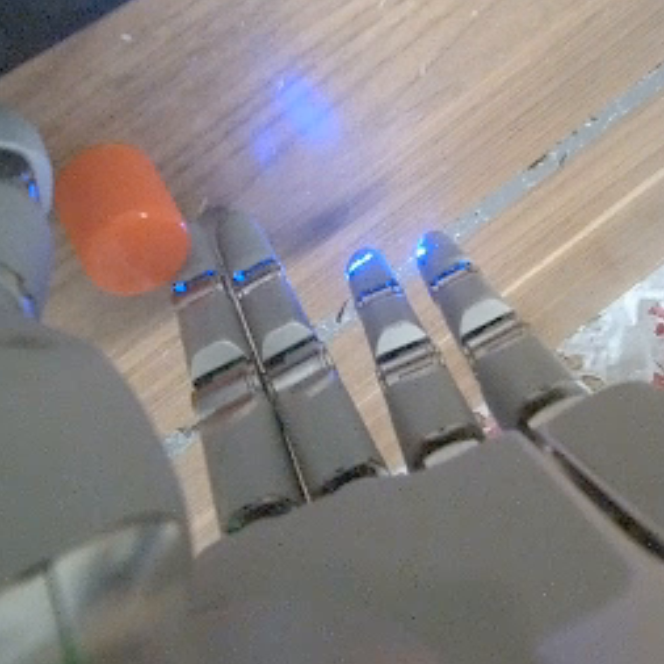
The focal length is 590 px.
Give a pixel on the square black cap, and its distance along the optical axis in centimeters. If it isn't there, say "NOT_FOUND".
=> NOT_FOUND
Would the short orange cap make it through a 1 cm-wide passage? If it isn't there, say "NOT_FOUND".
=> No.
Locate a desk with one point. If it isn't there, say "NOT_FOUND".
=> 644,27
